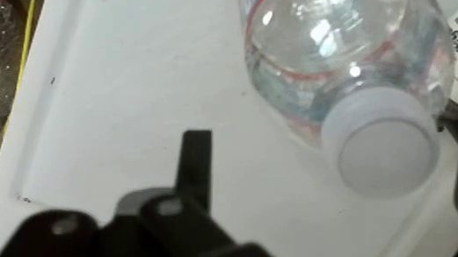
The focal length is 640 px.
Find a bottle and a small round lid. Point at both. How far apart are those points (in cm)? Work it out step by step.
Bottle: at (345, 33), depth ≈ 18.0 cm
Small round lid: at (376, 130), depth ≈ 15.4 cm
Difference in the image plane ≈ 2.6 cm
Depth difference = 18.0 - 15.4 = 2.6 cm
Straight-line distance = √(difference in the image plane² + depth difference²) = √(2.6² + 2.6²) = 3.7 cm
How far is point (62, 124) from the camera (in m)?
0.39
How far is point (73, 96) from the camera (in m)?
0.38
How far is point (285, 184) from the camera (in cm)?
41.6
